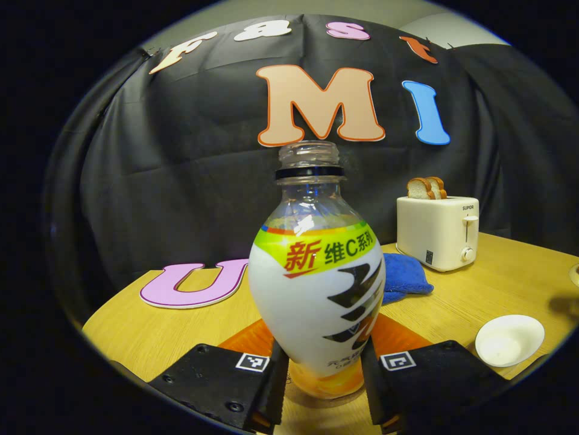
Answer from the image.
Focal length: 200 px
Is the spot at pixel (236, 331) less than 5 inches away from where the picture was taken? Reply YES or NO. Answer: NO
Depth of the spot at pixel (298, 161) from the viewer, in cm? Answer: 7.6 centimeters
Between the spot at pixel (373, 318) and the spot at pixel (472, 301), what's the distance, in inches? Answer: 11.1 inches
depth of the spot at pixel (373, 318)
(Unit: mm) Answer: 70 millimeters
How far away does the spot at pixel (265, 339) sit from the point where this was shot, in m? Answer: 0.086 meters
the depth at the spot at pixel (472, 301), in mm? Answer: 171 millimeters
